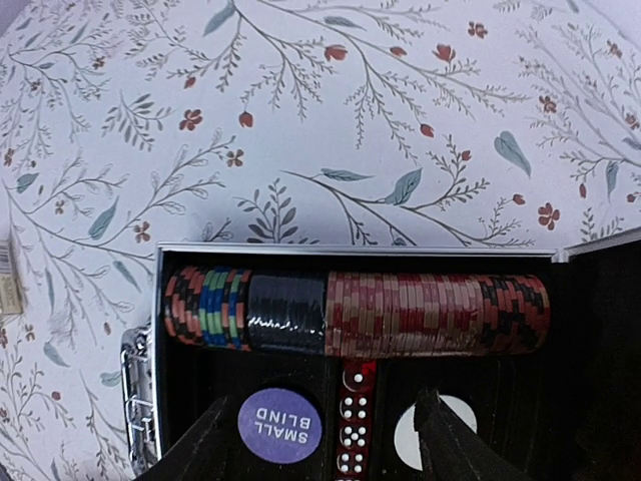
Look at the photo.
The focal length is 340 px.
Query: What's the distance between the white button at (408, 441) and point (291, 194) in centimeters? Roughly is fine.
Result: 15 centimetres.
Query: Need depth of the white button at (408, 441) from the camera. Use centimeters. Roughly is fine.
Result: 16 centimetres.
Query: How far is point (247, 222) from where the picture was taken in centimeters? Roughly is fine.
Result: 19 centimetres.
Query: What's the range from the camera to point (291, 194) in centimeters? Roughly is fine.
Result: 19 centimetres.
